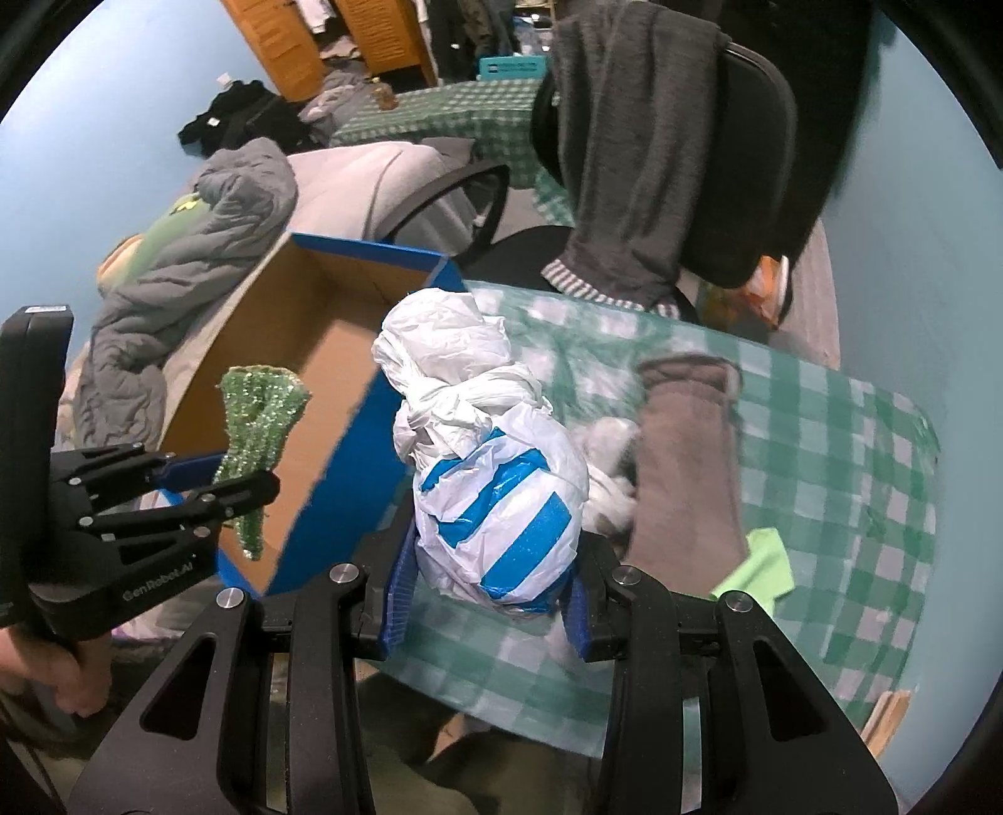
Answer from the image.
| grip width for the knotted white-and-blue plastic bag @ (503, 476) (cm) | 4.0 |
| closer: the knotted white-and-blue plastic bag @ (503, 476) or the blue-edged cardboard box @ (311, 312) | knotted white-and-blue plastic bag |
